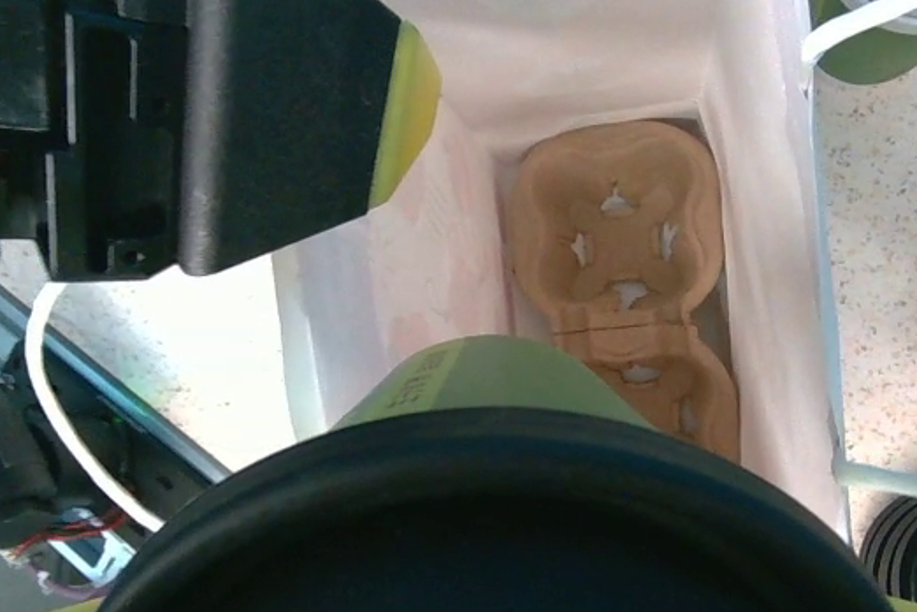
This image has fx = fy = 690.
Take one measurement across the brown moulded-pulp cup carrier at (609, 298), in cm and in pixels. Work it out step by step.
Actual size: about 8.9 cm
Edges: (533, 305), (713, 289)
Size in pixels = sqrt((713 - 533)^2 + (305 - 289)^2) = 181 px
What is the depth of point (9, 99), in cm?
10.0
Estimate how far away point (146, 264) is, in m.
0.122
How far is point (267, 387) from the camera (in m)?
0.451
